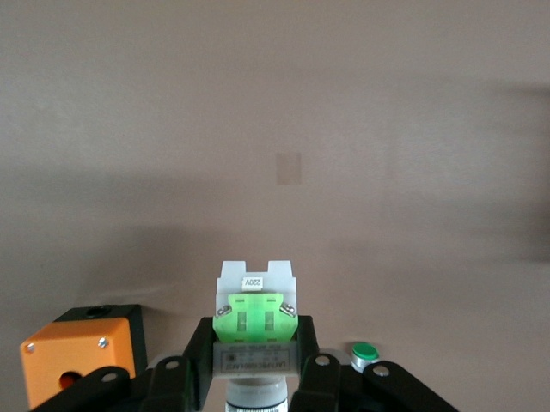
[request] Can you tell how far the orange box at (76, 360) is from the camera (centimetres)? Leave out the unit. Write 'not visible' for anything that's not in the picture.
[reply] 26.4
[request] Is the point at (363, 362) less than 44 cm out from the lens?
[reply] Yep
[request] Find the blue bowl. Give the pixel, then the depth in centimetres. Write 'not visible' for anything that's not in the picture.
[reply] not visible
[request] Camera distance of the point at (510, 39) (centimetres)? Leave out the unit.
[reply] 30.4
